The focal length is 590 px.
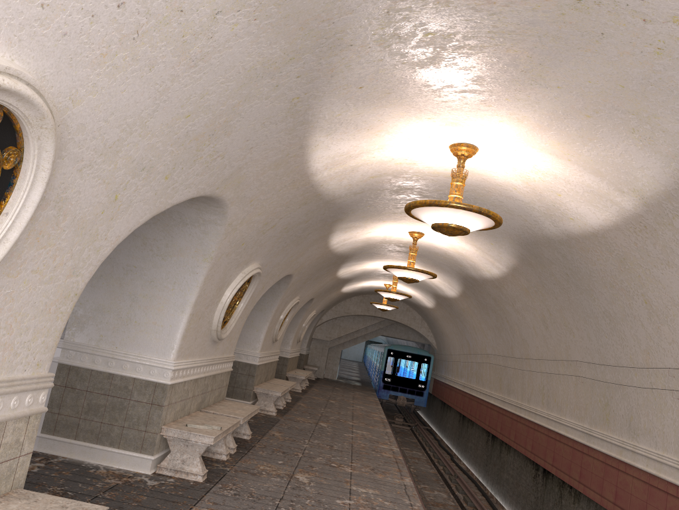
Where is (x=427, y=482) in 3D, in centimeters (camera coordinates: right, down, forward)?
(212, 549, 1421)

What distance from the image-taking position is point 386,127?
5.64 metres

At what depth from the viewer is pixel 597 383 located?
8.48 m

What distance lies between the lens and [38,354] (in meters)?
3.71

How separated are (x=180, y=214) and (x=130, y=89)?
297cm

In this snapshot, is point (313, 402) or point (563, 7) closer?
point (563, 7)

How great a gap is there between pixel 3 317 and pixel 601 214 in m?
5.52

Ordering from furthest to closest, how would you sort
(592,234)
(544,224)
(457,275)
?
(457,275), (544,224), (592,234)

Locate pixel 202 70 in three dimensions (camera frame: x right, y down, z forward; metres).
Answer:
(-0.80, -1.07, 3.43)

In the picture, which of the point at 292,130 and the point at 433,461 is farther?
the point at 433,461

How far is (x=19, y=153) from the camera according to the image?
107 inches

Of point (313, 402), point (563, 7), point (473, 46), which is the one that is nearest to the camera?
point (563, 7)

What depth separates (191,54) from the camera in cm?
323

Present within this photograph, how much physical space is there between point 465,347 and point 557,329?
885 cm

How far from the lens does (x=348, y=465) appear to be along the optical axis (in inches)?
348

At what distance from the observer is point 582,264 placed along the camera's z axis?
7508 mm

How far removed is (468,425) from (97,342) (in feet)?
43.4

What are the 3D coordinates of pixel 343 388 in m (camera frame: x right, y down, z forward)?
(0.14, 5.23, 23.15)

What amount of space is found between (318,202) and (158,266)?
2214mm

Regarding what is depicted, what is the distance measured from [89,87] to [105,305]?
4315 mm

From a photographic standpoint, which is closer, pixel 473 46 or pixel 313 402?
pixel 473 46

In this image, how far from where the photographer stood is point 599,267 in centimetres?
715

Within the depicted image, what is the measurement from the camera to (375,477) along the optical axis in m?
8.35
